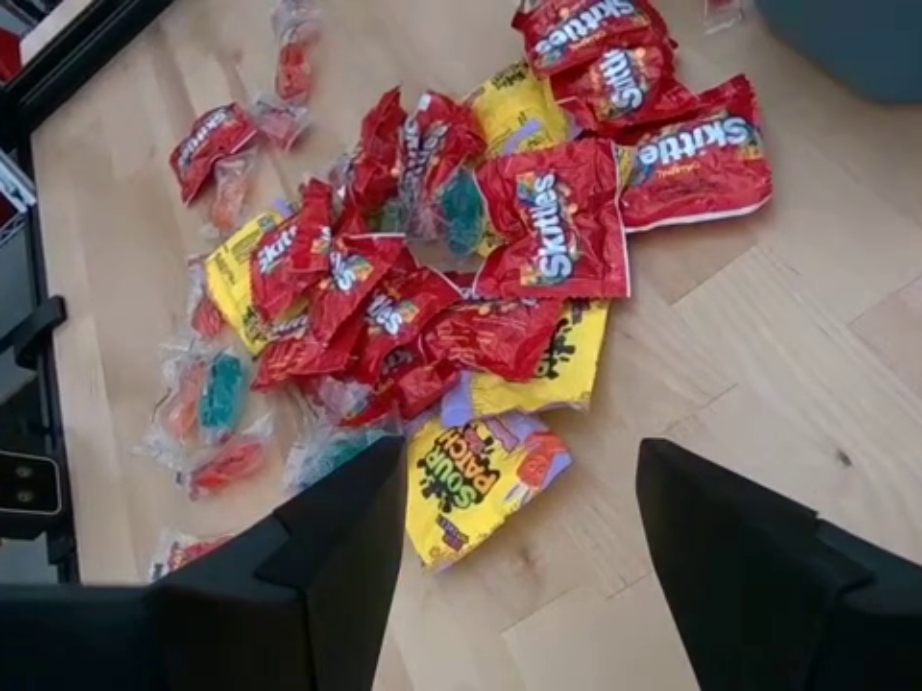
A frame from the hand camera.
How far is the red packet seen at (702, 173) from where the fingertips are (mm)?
around 224 millimetres
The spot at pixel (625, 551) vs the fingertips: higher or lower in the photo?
lower
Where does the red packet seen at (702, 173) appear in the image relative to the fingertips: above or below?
above
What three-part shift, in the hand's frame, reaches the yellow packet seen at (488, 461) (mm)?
left 2 millimetres, down 86 millimetres and forward 145 millimetres
